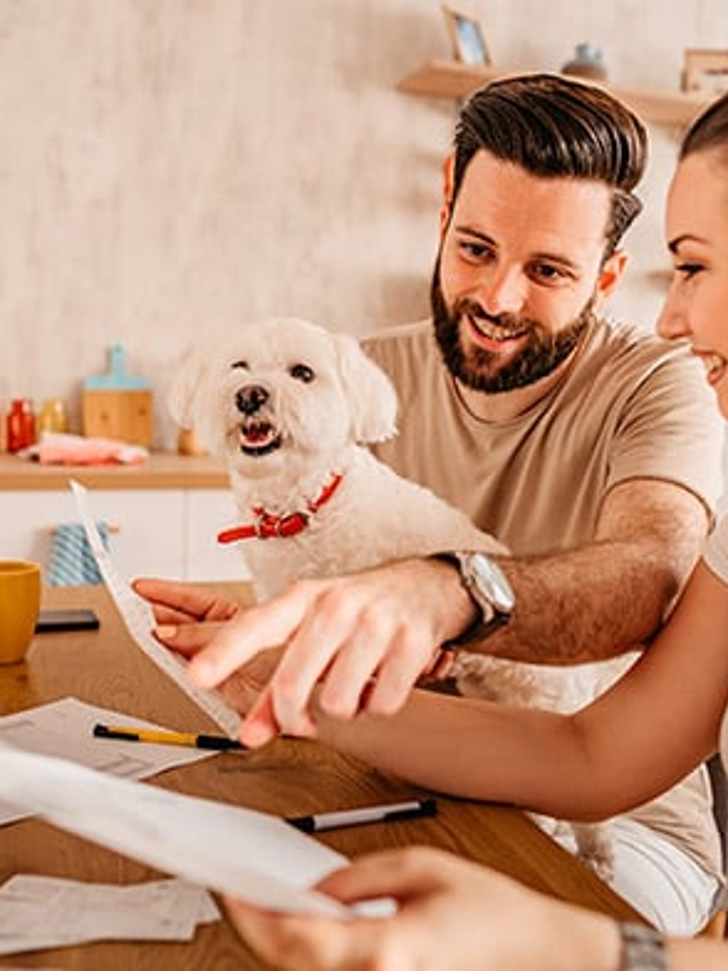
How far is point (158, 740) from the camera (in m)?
1.11
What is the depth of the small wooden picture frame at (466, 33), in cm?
378.7
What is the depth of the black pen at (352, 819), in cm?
95.5
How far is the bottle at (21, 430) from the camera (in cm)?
365.8
